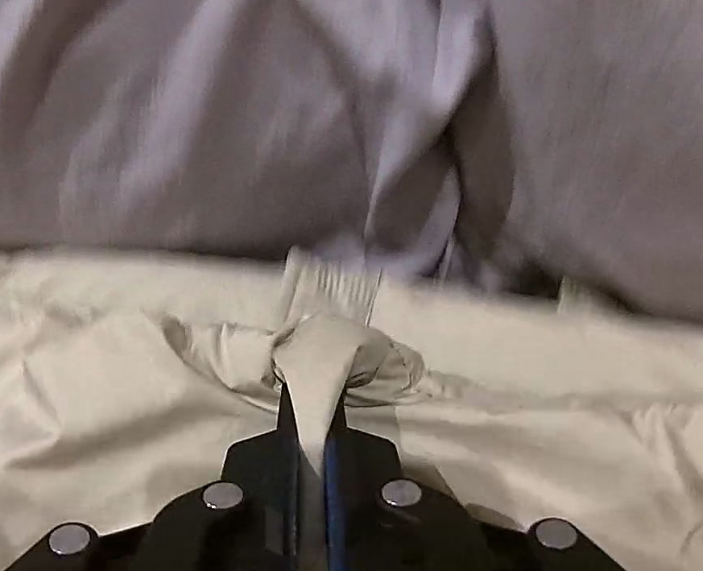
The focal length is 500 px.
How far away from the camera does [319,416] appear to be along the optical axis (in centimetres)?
10.4

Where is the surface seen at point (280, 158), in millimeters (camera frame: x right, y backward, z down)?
(-27, -185, -50)

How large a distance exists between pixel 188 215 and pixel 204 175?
1.9 cm

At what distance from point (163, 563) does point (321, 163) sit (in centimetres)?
15.5

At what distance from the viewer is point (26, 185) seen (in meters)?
0.202

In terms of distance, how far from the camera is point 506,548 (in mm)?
69

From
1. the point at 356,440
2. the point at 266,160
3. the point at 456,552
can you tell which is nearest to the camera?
the point at 456,552

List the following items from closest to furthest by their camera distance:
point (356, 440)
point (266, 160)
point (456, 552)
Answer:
point (456, 552), point (356, 440), point (266, 160)

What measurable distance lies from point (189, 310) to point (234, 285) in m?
0.020

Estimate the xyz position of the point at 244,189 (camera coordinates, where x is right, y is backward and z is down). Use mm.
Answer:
(-43, -191, -39)

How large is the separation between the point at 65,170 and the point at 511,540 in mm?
231

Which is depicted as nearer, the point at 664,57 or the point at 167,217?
the point at 664,57

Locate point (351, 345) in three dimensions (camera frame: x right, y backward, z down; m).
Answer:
(0.000, -0.118, 0.014)

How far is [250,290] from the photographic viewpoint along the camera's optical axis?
18.3 centimetres

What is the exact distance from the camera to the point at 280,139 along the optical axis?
7.21 inches

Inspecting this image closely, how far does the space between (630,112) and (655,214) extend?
40mm

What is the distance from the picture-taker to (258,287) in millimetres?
183

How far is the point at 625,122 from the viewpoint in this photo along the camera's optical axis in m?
0.142

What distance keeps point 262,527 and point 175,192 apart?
15.6 centimetres

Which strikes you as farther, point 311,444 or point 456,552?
point 311,444

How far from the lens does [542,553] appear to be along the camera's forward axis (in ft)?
0.214

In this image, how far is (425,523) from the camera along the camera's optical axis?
7.4 cm
